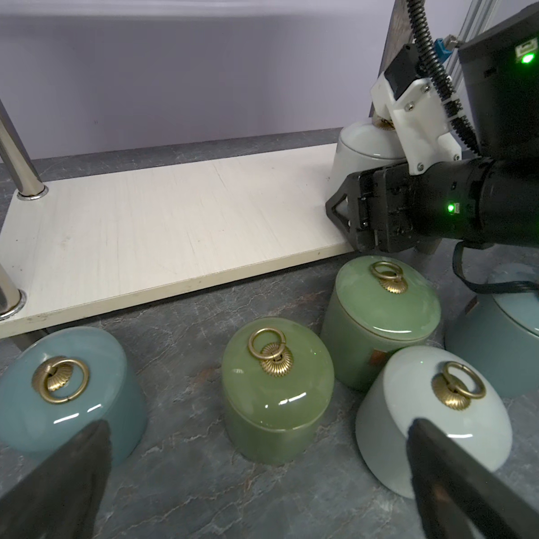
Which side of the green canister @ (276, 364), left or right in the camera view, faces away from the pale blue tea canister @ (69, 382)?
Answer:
right
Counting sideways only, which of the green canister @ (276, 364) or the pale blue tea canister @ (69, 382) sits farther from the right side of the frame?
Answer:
the pale blue tea canister
